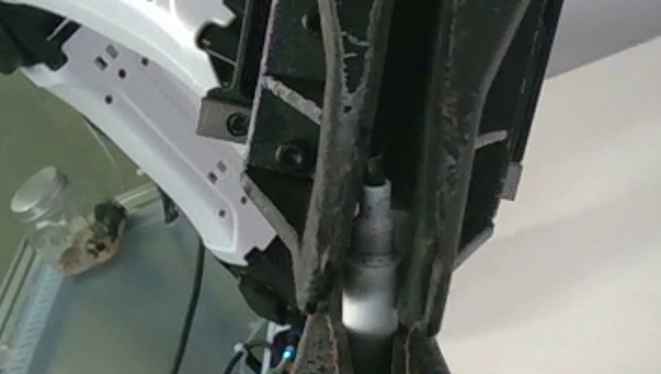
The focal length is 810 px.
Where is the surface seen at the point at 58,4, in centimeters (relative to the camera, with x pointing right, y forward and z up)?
(-13.6, 42.0, 9.1)

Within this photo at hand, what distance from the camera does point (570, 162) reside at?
0.698 metres

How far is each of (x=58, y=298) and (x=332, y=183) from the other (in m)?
0.937

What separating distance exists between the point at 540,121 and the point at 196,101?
1.152 ft

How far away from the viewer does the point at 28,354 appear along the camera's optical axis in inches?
36.99

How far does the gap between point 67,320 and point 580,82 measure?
2.059 ft

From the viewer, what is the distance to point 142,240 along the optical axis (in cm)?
98.0

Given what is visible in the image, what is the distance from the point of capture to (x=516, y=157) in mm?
200

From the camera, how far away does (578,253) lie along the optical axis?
625mm

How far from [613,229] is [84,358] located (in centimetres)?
57.2

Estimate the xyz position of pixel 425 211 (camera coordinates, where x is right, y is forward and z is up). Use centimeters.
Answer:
(1.5, 12.8, -0.4)

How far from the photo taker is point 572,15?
2.696ft

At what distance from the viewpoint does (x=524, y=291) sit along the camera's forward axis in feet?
2.065

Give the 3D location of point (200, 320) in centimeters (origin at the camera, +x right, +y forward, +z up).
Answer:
(-13.0, 81.3, -13.6)

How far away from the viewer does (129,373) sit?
32.17 inches

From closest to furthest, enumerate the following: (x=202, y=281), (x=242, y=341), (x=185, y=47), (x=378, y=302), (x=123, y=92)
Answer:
(x=378, y=302) < (x=185, y=47) < (x=123, y=92) < (x=242, y=341) < (x=202, y=281)

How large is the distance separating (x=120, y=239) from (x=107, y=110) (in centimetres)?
49.4

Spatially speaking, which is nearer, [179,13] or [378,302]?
[378,302]

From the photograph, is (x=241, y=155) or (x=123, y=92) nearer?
(x=123, y=92)

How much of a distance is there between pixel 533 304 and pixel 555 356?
0.174 ft

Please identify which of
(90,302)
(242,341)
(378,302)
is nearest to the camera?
(378,302)

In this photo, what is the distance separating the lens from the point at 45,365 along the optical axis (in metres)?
0.910

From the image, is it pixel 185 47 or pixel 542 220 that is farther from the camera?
pixel 542 220
